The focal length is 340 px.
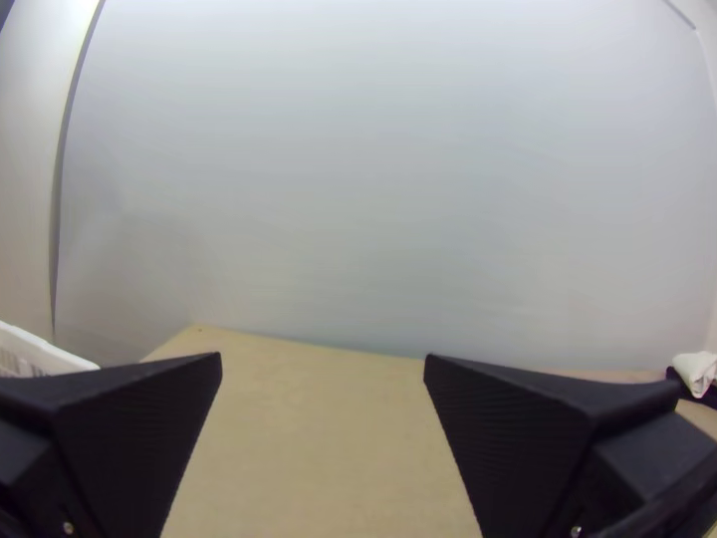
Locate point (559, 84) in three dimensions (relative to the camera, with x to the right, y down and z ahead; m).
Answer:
(0.412, -0.365, 0.528)

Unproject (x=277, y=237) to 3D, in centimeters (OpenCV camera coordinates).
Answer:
(-13.3, -5.2, 55.4)

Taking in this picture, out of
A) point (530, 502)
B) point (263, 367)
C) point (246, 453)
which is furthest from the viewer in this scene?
point (263, 367)

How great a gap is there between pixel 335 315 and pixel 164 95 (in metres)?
0.50

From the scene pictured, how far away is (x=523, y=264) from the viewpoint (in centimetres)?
59.6

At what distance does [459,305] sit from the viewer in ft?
1.96

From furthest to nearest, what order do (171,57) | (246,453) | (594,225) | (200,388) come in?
(594,225) → (171,57) → (246,453) → (200,388)

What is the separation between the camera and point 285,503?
7.39 inches

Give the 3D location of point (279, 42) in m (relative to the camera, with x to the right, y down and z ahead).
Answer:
(-0.124, -0.388, 0.482)

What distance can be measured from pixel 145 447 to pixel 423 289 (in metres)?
0.56

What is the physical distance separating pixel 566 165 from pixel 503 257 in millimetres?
232

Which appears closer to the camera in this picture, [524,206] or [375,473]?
[375,473]

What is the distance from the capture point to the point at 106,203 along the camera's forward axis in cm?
51.0

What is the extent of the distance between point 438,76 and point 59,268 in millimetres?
845

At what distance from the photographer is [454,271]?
58.9 cm

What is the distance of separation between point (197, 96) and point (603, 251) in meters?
0.85

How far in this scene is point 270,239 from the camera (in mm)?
554

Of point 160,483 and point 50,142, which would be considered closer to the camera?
point 160,483

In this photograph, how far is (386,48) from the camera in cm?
50.0

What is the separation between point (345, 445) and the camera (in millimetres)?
265

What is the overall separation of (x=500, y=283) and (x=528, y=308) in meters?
0.09

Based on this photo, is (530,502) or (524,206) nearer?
(530,502)

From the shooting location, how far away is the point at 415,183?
55.7 cm
